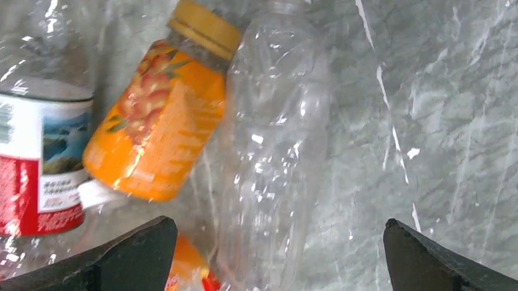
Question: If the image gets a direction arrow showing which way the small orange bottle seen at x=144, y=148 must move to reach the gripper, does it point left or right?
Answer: Right

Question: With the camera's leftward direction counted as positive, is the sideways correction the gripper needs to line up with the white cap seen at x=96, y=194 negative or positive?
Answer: Positive

